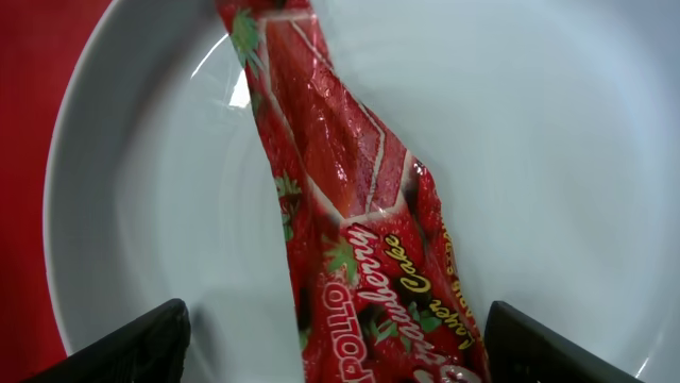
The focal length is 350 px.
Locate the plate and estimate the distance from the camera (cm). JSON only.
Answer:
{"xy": [531, 128], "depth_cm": 10.4}

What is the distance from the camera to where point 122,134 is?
0.092 m

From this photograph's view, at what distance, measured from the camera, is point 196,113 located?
0.100m

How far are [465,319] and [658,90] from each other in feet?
0.275

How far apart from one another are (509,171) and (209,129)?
0.297 ft

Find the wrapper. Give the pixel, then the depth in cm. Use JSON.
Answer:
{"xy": [340, 213], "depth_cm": 8.6}

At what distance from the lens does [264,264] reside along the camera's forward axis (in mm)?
102

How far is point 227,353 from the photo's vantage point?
10.1 cm

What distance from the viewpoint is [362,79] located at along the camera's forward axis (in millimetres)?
103

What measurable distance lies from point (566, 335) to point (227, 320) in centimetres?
10.1

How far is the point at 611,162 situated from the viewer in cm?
10.2

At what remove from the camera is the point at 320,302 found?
8.7 centimetres

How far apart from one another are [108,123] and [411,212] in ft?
0.269

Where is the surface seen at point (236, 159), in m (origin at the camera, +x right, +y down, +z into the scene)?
(-0.030, -0.009, 0.102)

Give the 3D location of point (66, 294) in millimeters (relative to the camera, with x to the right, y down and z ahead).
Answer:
(-67, 26, 84)

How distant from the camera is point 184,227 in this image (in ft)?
0.332
